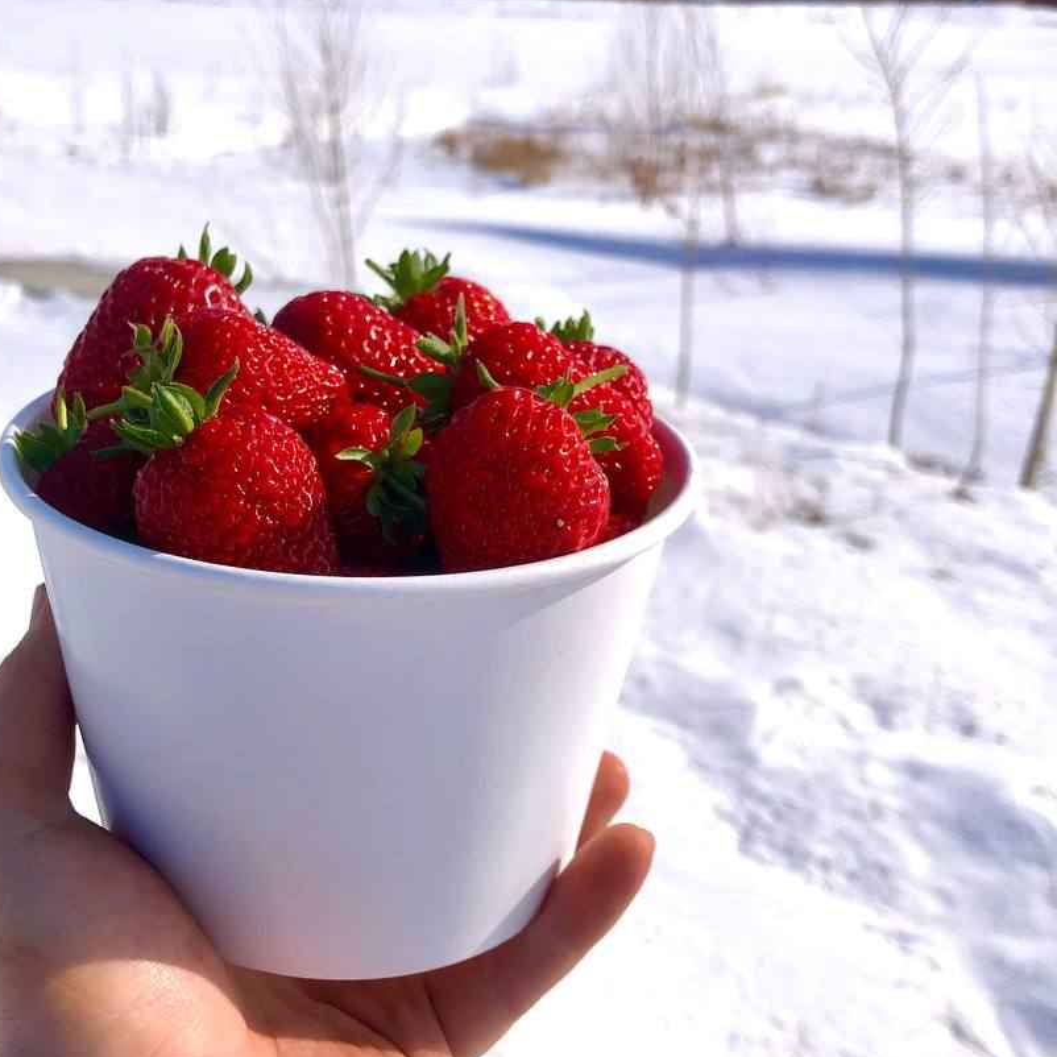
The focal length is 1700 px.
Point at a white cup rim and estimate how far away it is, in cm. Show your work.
Position in the image: (363, 588)
Endpoints: (8, 497), (666, 537)
Size in pixels = sqrt((666 - 8)**2 + (537 - 497)**2) = 659 px
True size ~ 11.9 cm
Depth = focal length * true size / size in pixels = 1700 * 11.9 / 659 = 30.7 cm
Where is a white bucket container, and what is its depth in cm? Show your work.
Position in the image: (347, 732)
Endpoints: (79, 721), (600, 741)
Size in pixels = sqrt((600 - 79)**2 + (741 - 721)**2) = 521 px
True size ~ 10.1 cm
Depth = focal length * true size / size in pixels = 1700 * 10.1 / 521 = 33.0 cm
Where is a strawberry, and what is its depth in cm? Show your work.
Position in the image: (227, 483)
Endpoints: (117, 419), (335, 564)
Size in pixels = sqrt((335 - 117)**2 + (564 - 419)**2) = 262 px
True size ~ 4.7 cm
Depth = focal length * true size / size in pixels = 1700 * 4.7 / 262 = 30.5 cm
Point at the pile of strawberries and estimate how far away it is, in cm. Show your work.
Position in the image: (344, 422)
Endpoints: (20, 432), (658, 448)
Size in pixels = sqrt((658 - 20)**2 + (448 - 432)**2) = 638 px
True size ~ 12.4 cm
Depth = focal length * true size / size in pixels = 1700 * 12.4 / 638 = 33.0 cm
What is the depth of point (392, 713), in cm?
31.7
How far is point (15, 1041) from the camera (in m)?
0.34
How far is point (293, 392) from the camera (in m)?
0.33
